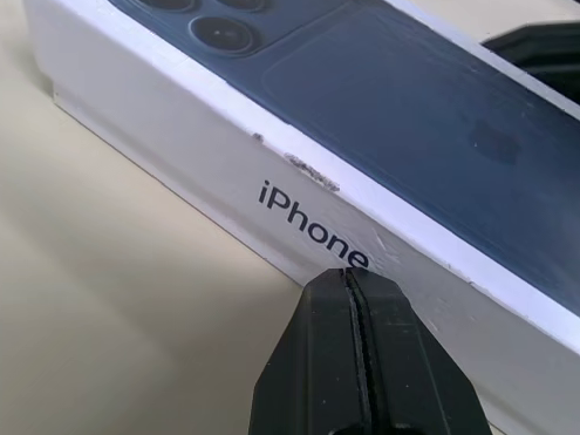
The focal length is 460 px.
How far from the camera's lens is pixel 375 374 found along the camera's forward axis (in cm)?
6.1

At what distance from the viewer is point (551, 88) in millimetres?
150

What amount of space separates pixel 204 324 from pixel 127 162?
0.06 metres

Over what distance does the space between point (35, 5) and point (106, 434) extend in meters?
0.10

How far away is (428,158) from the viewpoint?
0.10m

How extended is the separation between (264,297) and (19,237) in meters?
0.06

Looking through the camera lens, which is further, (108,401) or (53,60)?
(53,60)

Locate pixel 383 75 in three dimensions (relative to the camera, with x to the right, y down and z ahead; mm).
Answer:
(25, -37, 123)

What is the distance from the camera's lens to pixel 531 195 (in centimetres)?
10.6

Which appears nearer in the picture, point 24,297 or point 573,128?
point 24,297

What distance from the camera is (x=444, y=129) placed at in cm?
11.4

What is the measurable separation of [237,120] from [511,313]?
65 mm

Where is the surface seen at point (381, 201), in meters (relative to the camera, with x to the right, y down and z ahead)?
(0.018, -0.003, 0.090)

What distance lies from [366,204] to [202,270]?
0.159 feet

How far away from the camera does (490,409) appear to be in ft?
0.34

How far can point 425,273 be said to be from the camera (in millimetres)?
89

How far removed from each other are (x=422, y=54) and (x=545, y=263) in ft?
0.24

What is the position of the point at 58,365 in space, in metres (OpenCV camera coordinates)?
(-0.047, 0.030, 0.093)

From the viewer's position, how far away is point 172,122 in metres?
0.11

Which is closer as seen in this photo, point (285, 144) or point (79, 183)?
point (285, 144)

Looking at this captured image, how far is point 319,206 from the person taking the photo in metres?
0.10
